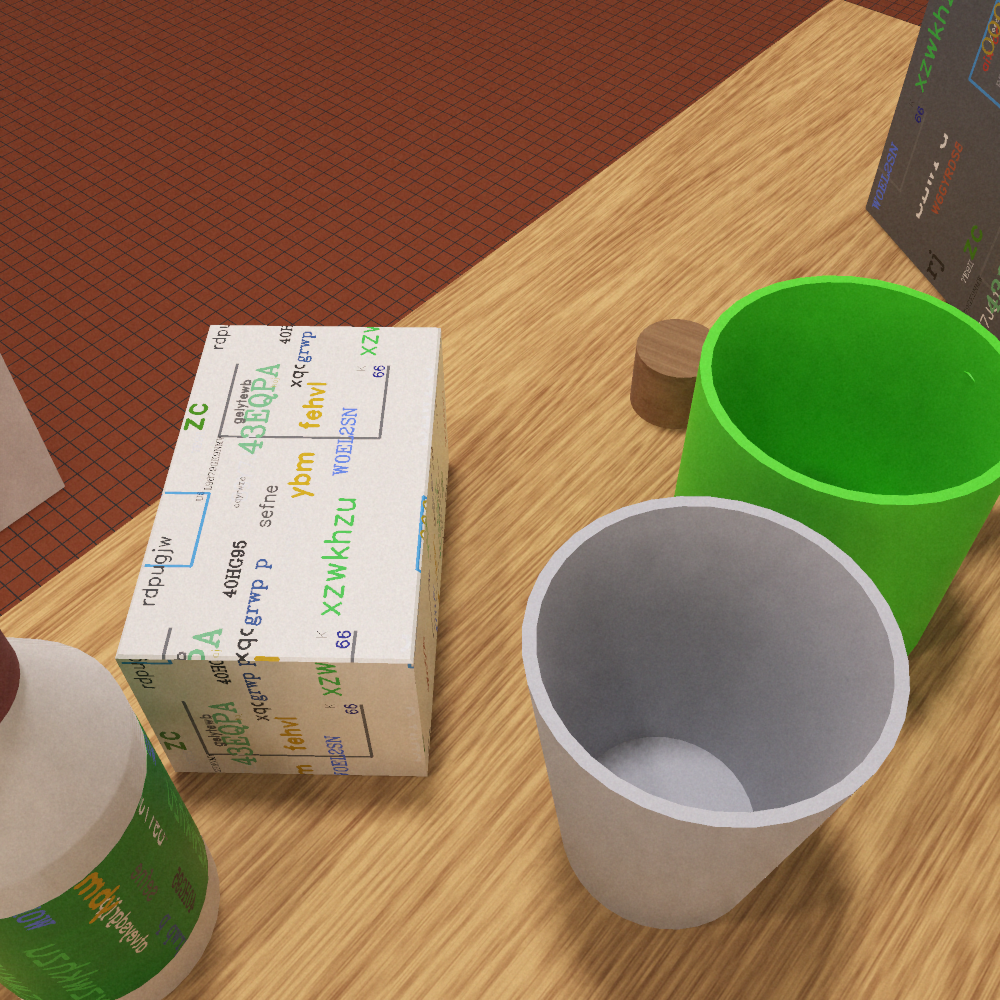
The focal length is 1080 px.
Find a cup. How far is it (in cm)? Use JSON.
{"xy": [704, 698], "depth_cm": 29.6}
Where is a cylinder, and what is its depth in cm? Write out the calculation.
Position in the image: (667, 371)
Edge pixels: (652, 424), (676, 319)
Size in the image = sqrt((676 - 652)^2 + (424 - 319)^2) = 108 px
Real size: about 3.9 cm
Distance = focal length * real size / size in the image = 1080 * 3.9 / 108 = 39.0 cm
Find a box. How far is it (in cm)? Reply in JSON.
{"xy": [298, 556], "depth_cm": 27.9}
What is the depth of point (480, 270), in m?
0.453
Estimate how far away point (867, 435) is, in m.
0.348
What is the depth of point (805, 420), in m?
0.353
